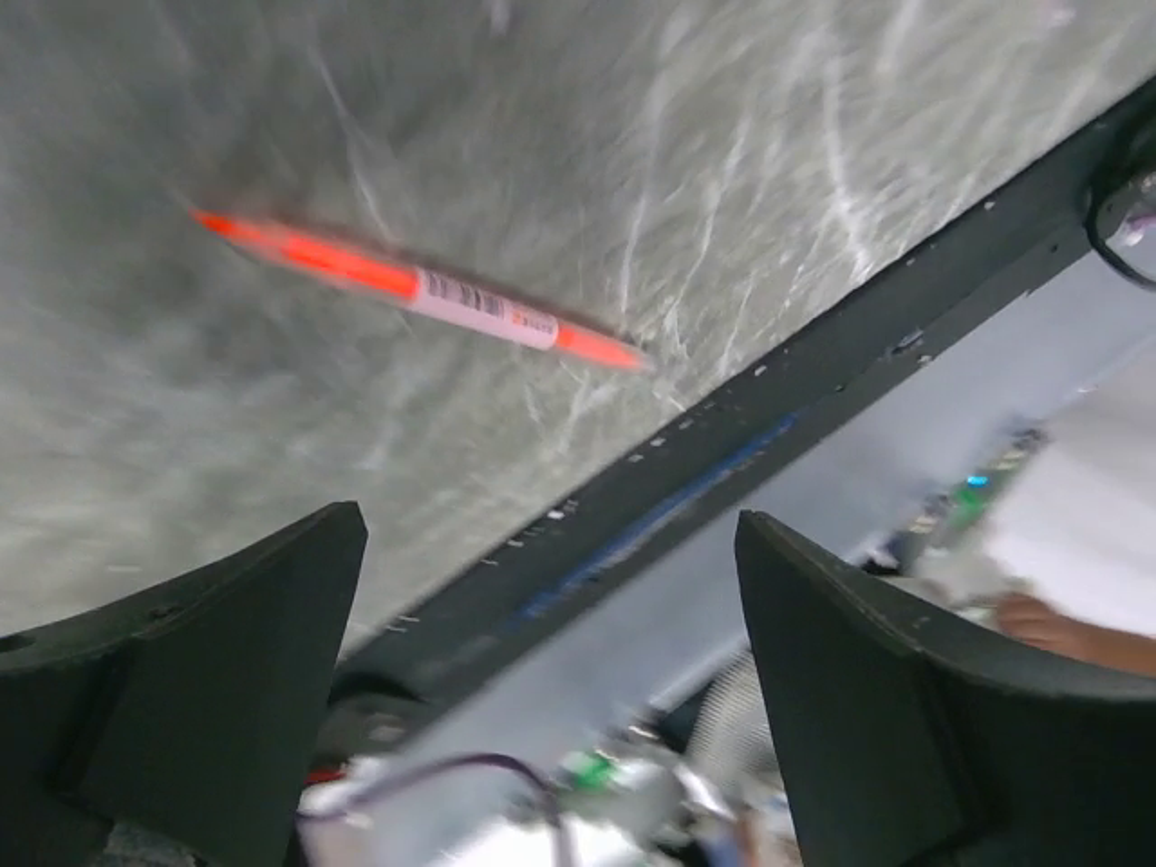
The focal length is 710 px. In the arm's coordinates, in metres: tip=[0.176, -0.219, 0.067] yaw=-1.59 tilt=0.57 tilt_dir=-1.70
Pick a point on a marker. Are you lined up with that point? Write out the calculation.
Marker: at (419, 289)
Going straight down, the gripper lands at: (424, 340)
Gap right in the picture ≈ 0.000 m
Gap up in the picture ≈ 0.023 m
Picture right, in the arm's axes = (cos(yaw), sin(yaw)) = (cos(-1.59), sin(-1.59)) = (-0.019, -1.000)
Picture up, in the arm's axes = (-sin(yaw), cos(yaw)) = (1.000, -0.019)
Move = gap right · picture right + gap up · picture up = 0.000 · (-0.019, -1.000) + 0.023 · (1.000, -0.019) = (0.023, 0.000) m
Goal = tip + move = (0.176, -0.219) + (0.023, 0.000) = (0.199, -0.219) m
Length of the move = √(0.023² + 0.000²) = 0.023 m
Lined up (within 0.02 m)? 0.023 ≥ 0.02, so no
